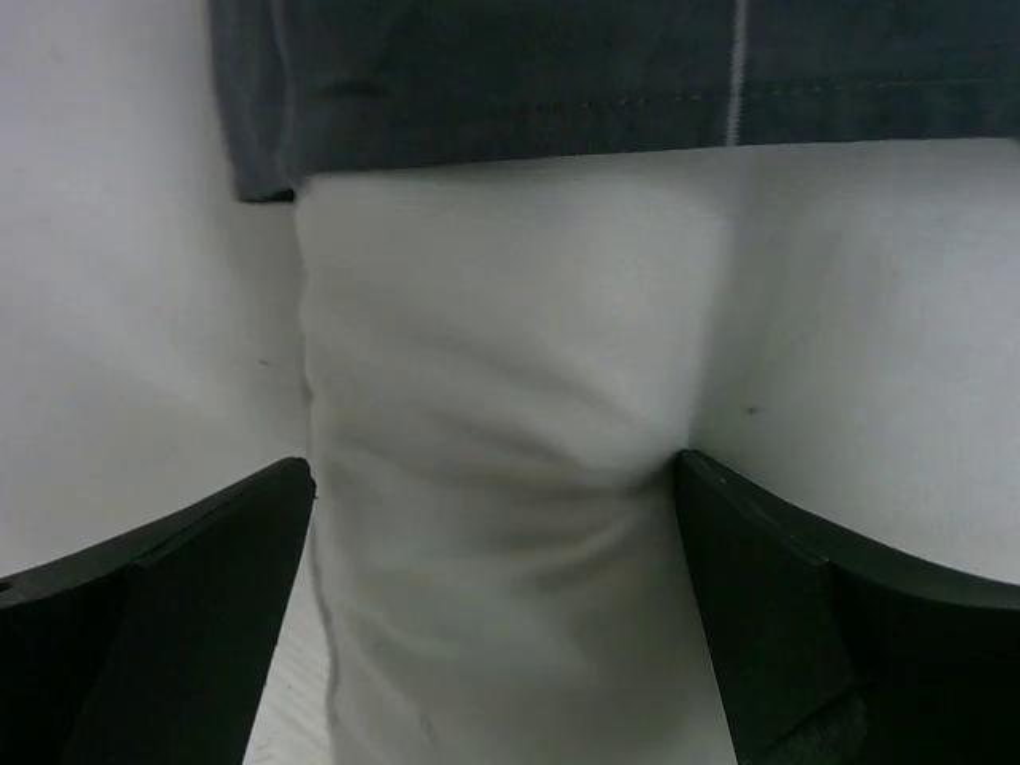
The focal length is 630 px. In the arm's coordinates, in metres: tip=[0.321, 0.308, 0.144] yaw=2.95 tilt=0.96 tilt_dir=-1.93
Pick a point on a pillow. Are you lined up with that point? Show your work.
Pillow: pixel (510, 400)
Spot straight below the gripper: (491, 468)
Error right in the image ~ 0.001 m
Error up in the image ~ 0.015 m
Image right, in the arm's axes = (cos(yaw), sin(yaw)) = (cos(2.95), sin(2.95)) = (-0.982, 0.190)
Image up, in the arm's axes = (-sin(yaw), cos(yaw)) = (-0.190, -0.982)
Move = error right * image right + error up * image up = 0.001 * (-0.982, 0.190) + 0.015 * (-0.190, -0.982) = (-0.004, -0.015) m
New position = tip + move = (0.321, 0.308) + (-0.004, -0.015) = (0.317, 0.293) m
Distance to move = sqrt((-0.004)**2 + (-0.015)**2) = 0.016 m
Lined up (within 0.02 m)? 0.016 < 0.02, so yes
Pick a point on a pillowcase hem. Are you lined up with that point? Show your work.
Pillowcase hem: pixel (560, 72)
Spot straight below the gripper: (491, 468)
Error right in the image ~ 0.007 m
Error up in the image ~ 0.077 m
Image right, in the arm's axes = (cos(yaw), sin(yaw)) = (cos(2.95), sin(2.95)) = (-0.982, 0.190)
Image up, in the arm's axes = (-sin(yaw), cos(yaw)) = (-0.190, -0.982)
Move = error right * image right + error up * image up = 0.007 * (-0.982, 0.190) + 0.077 * (-0.190, -0.982) = (-0.022, -0.074) m
New position = tip + move = (0.321, 0.308) + (-0.022, -0.074) = (0.299, 0.234) m
Distance to move = sqrt((-0.022)**2 + (-0.074)**2) = 0.077 m
Lined up (within 0.02 m)? 0.077 >= 0.02, so no
